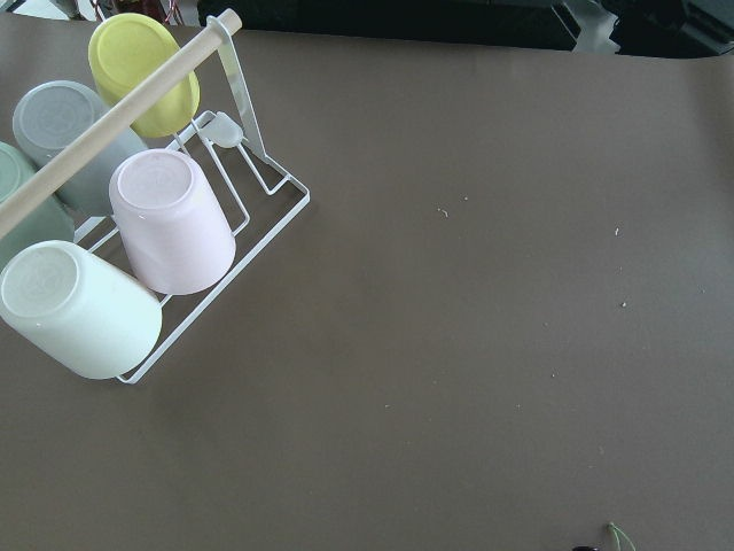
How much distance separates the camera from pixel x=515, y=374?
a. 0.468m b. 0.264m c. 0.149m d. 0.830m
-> a
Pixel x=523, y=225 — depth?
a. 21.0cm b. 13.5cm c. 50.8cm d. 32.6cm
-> c
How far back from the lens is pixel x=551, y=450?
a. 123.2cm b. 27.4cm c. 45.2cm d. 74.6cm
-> c
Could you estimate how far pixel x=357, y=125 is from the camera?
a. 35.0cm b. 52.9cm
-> b
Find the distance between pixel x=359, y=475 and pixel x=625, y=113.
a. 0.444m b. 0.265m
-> a
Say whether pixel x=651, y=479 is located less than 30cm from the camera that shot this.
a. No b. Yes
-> a
